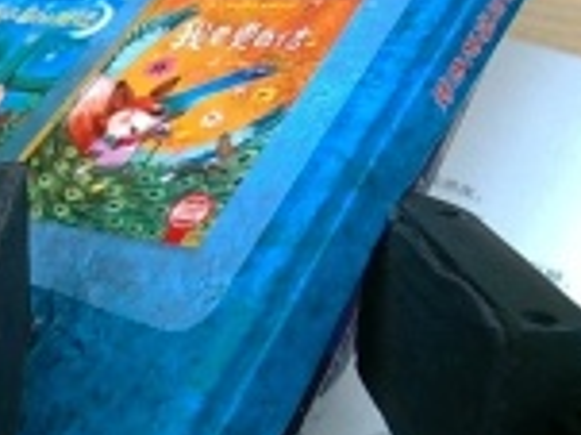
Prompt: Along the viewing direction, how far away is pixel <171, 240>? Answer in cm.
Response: Its depth is about 9.6 centimetres.

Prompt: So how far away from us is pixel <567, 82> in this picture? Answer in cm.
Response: Around 20.0 centimetres.

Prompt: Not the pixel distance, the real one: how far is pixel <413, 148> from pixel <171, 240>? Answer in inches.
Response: Roughly 1.2 inches.

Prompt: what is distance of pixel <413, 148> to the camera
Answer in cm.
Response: Roughly 10.2 centimetres from the viewpoint.

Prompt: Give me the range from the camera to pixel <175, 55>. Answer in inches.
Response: About 5.1 inches.

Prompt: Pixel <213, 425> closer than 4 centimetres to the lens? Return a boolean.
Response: false

